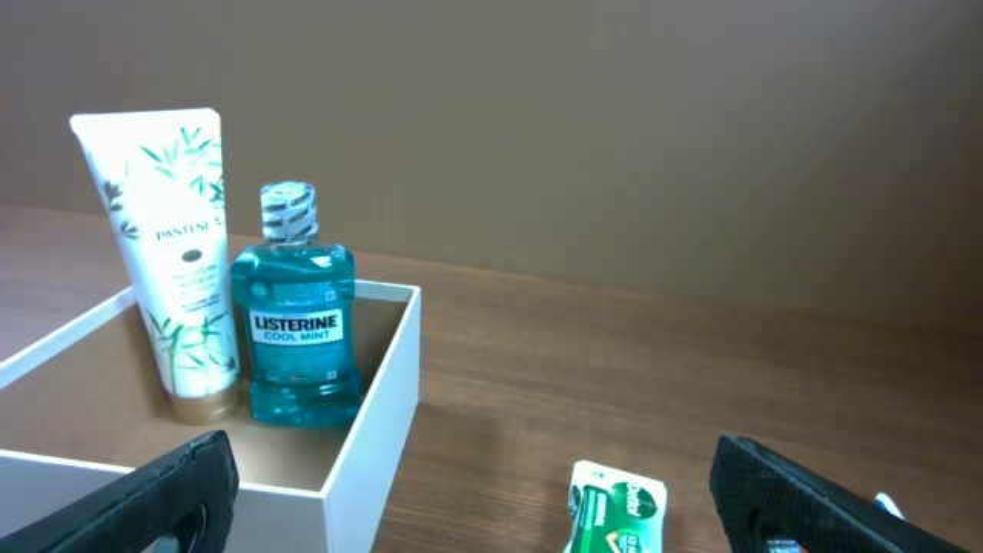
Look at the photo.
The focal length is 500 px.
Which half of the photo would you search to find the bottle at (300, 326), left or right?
Left.
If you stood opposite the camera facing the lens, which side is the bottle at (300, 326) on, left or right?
Right.
